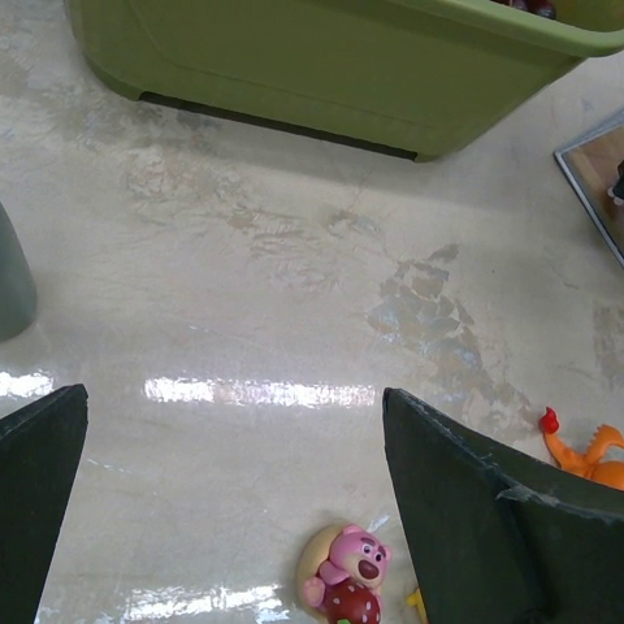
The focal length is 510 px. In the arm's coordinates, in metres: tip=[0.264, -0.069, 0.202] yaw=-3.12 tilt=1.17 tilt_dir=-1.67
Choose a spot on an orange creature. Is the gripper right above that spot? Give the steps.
Orange creature: pixel (620, 475)
Going straight down, the gripper lands at: (164, 443)
Offset right in the image ≈ 0.320 m
Offset up in the image ≈ -0.021 m
Image right, in the arm's axes = (cos(yaw), sin(yaw)) = (cos(-3.12), sin(-3.12)) = (-1.000, -0.022)
Image up, in the arm's axes = (-sin(yaw), cos(yaw)) = (0.022, -1.000)
Move = offset right · image right + offset up · image up = 0.320 · (-1.000, -0.022) + (-0.021) · (0.022, -1.000) = (-0.320, 0.014) m
New position = tip + move = (0.264, -0.069) + (-0.320, 0.014) = (-0.056, -0.055) m
Distance to move = √((-0.320)² + 0.014²) = 0.320 m
Lined up (within 0.02 m)? 0.320 ≥ 0.02, so no
